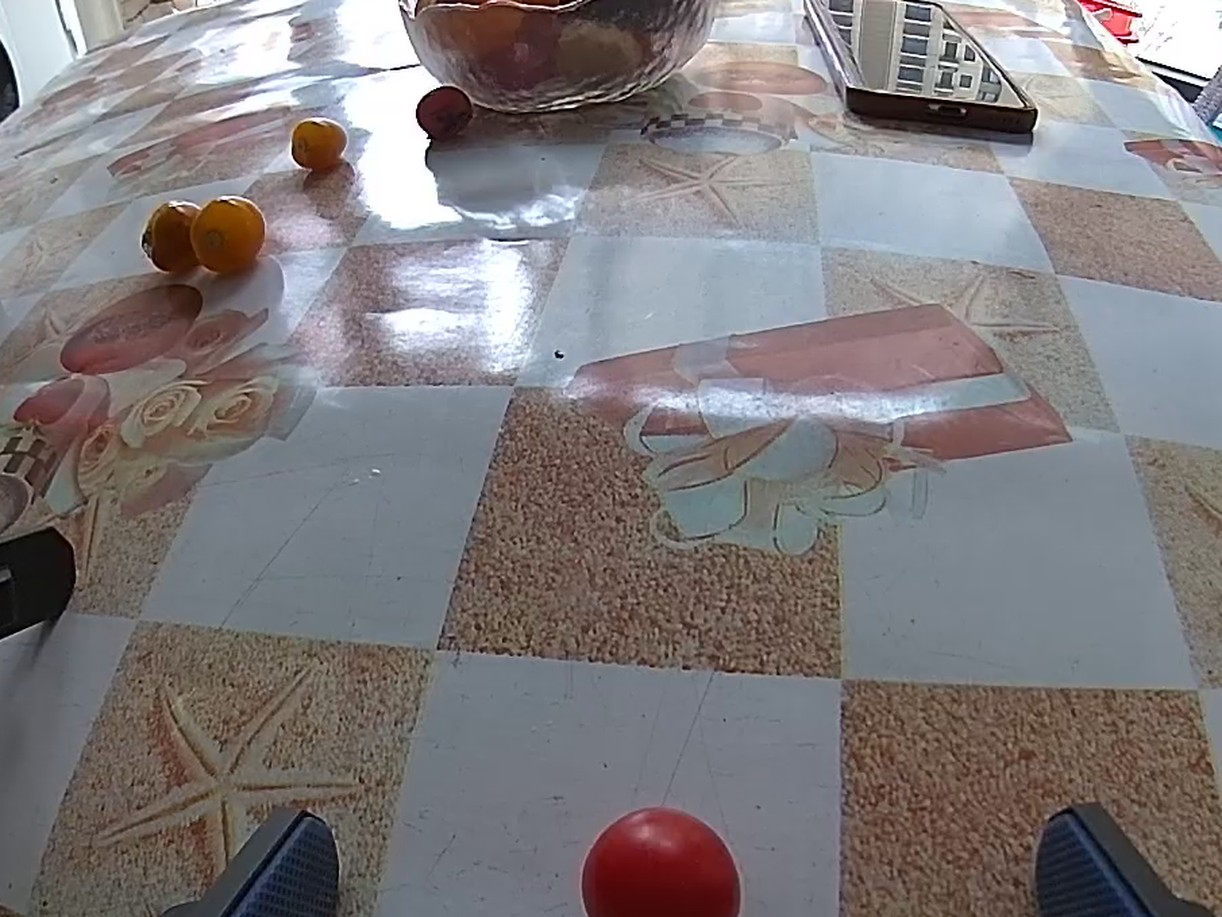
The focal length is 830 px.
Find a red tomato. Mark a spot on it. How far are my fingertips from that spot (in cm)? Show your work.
Where the fingertips would meet: at (689, 812), depth: about 12.9 cm
Red tomato: at (662, 887), depth: about 9.5 cm
Ahead = object depth - fingertip depth = 9.5 - 12.9 = -3.4 cm
Right of the fingertips: about -0.4 cm
Down from the fingertips: about 0.0 cm
Straight-line distance = sqrt(ahead^2 + right^2 + down^2) = sqrt((-3.4)^2 + (-0.4)^2 + 0.0^2) = 3.4 cm
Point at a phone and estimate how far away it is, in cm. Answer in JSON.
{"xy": [902, 58], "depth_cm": 28.1}
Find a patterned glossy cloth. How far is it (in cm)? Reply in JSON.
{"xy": [864, 497], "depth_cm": 15.1}
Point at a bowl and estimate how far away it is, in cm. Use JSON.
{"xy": [609, 46], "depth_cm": 24.0}
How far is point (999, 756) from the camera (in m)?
0.12
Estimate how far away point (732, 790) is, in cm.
11.9
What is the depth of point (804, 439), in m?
0.16
